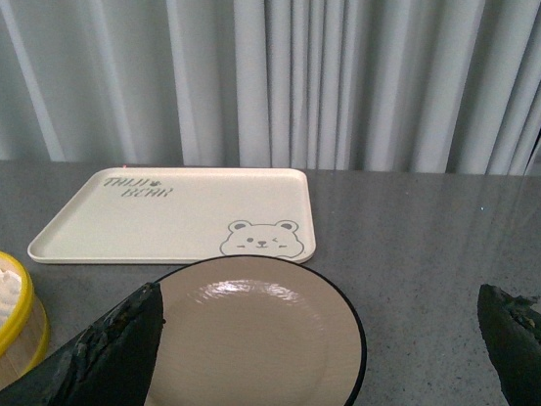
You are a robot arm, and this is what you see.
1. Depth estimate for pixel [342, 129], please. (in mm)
702
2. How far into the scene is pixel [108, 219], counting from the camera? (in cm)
58.9
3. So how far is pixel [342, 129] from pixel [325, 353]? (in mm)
457
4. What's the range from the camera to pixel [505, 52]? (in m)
0.604
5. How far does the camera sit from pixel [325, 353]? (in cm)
34.0
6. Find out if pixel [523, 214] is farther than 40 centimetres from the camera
yep
